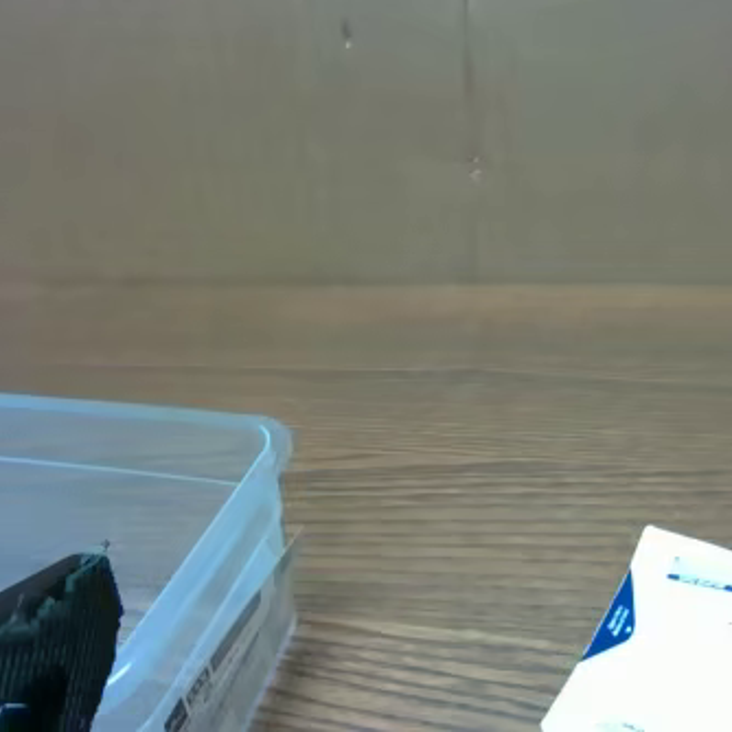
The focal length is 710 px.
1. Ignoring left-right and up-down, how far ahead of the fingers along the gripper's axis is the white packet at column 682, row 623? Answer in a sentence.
Along the tool axis, the white packet at column 682, row 623 sits beyond the tool tip by 122 millimeters.
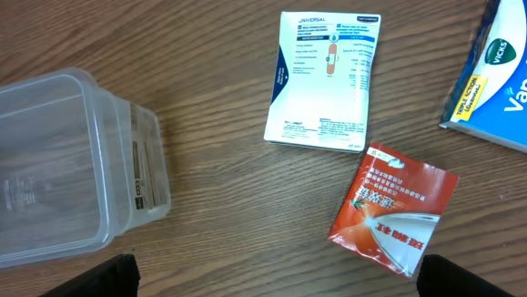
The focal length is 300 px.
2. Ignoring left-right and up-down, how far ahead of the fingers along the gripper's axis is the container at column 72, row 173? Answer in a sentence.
Along the tool axis, the container at column 72, row 173 sits beyond the tool tip by 221 millimeters.
